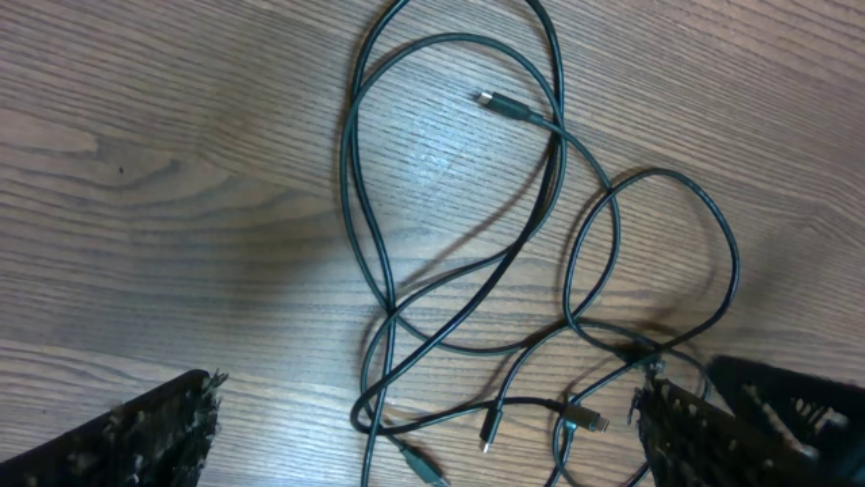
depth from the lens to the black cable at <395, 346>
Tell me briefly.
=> 29.2cm, roughly.
